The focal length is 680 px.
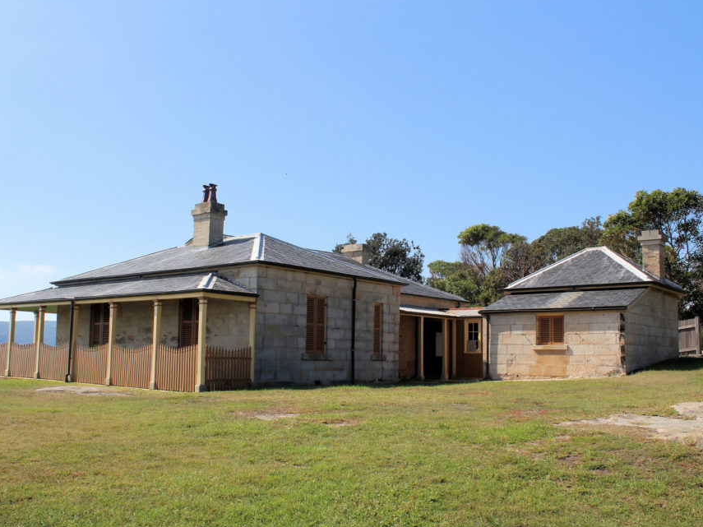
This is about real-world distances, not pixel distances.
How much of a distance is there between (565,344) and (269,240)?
10.6 m

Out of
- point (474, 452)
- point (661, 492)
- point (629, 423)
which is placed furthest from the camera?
point (629, 423)

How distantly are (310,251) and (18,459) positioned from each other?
16829mm

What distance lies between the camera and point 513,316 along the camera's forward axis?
24482 mm

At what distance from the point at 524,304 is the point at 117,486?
19.2 metres

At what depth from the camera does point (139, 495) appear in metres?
6.92

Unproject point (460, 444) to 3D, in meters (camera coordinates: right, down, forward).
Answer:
(1.45, 2.41, 9.03)

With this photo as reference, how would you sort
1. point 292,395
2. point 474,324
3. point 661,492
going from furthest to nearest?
point 474,324 > point 292,395 > point 661,492

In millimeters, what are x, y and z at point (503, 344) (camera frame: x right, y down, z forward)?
(5512, 2955, 24648)

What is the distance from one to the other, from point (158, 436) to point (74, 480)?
231 centimetres

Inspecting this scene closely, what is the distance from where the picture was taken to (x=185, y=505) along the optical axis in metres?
6.62

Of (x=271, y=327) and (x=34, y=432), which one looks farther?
(x=271, y=327)

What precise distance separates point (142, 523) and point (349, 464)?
104 inches

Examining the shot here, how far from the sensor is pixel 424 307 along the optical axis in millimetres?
29248

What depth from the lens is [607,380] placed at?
65.5 feet

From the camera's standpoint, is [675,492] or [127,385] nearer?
[675,492]

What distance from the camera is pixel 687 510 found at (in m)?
6.77

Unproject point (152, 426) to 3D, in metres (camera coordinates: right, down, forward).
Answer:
(-3.13, 2.56, 10.59)

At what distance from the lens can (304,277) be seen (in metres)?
21.2

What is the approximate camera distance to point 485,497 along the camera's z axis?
6943 mm

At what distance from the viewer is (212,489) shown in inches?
279

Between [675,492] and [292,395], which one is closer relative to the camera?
[675,492]

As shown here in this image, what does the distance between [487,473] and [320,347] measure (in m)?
14.3
